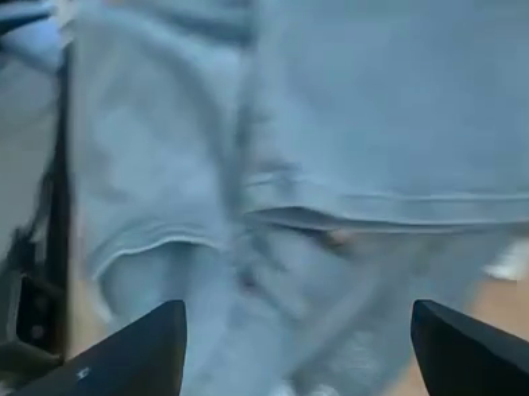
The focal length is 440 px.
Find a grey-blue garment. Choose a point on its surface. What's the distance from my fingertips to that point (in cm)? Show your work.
Where the fingertips would meet: pixel (307, 318), depth ~ 10.9 cm
Grey-blue garment: pixel (380, 119), depth ~ 24.1 cm
Forward = object depth - fingertip depth = 24.1 - 10.9 = 13.2 cm
Right of the fingertips ~ 5.3 cm
Down from the fingertips ~ -8.7 cm
Straight-line distance = sqrt(forward**2 + right**2 + down**2) = sqrt(13.2**2 + 5.3**2 + (-8.7)**2) = 16.7 cm
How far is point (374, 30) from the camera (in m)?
0.248
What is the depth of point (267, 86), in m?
0.231
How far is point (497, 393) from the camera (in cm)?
7.4
